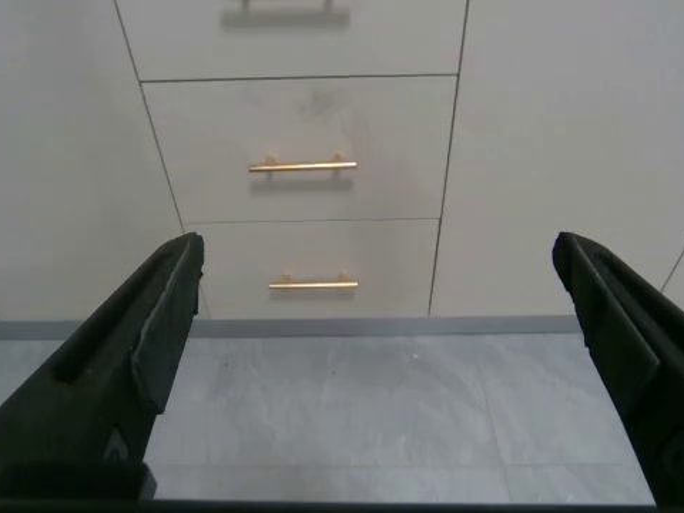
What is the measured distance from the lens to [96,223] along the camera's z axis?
0.777 m

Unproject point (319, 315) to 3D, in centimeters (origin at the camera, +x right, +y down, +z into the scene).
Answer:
(-4.3, 11.9, 93.8)

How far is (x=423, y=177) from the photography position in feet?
2.324

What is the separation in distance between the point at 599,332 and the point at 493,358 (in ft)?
2.763

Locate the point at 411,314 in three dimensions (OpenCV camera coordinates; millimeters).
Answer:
(139, 115, 933)

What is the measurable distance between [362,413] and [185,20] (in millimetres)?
659

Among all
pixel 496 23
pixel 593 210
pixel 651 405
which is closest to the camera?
pixel 651 405

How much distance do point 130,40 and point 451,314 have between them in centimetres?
71.1

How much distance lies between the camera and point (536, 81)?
60.6 centimetres

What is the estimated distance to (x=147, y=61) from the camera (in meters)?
0.590

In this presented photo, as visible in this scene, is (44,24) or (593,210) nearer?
(44,24)

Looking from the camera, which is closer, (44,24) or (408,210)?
(44,24)

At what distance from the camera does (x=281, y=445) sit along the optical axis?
79.2 cm

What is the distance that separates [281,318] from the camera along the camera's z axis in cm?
94.6

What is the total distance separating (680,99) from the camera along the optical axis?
0.623m

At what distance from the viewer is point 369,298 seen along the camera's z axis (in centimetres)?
90.1

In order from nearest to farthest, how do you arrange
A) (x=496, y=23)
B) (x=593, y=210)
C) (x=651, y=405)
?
(x=651, y=405) → (x=496, y=23) → (x=593, y=210)

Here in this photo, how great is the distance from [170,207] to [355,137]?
12.63 inches

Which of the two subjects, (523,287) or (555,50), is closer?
(555,50)

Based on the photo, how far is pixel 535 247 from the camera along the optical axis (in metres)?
0.805

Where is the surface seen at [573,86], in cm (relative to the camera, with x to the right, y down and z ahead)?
(30.9, -22.7, 61.1)

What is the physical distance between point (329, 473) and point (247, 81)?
0.616 m

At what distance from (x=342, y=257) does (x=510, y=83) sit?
38.6 cm
